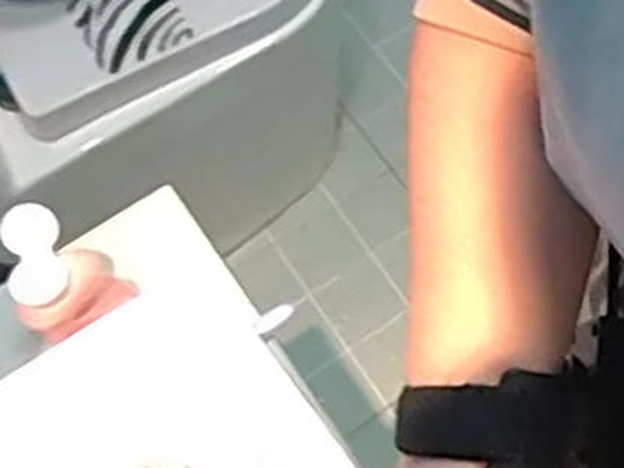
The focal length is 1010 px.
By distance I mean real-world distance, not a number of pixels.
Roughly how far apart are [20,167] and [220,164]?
1.187 ft

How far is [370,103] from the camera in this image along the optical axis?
5.205 feet

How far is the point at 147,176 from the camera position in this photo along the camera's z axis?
1.445 meters

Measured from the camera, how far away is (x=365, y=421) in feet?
4.536

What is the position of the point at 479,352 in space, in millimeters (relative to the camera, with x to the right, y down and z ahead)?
(53, 38, 322)

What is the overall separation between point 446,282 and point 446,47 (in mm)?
77

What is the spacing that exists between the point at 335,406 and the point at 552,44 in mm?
1190

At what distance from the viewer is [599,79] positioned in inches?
9.30

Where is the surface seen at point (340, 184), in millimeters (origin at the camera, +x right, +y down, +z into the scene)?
(46, -75, 1531)

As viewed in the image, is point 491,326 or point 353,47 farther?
point 353,47

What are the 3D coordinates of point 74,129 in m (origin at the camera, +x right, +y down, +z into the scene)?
(-0.242, -0.113, 1.172)

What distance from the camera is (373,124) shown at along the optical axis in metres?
1.573

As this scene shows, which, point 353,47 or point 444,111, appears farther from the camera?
point 353,47

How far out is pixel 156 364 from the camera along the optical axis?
61.0 centimetres

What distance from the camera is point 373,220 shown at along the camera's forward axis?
1497 millimetres

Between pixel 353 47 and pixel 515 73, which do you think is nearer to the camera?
pixel 515 73

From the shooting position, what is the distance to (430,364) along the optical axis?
329mm

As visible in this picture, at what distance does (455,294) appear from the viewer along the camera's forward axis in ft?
1.073

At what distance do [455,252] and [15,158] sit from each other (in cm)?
91.2

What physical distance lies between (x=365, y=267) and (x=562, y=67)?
1.217 m

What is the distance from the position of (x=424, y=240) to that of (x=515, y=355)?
49 mm
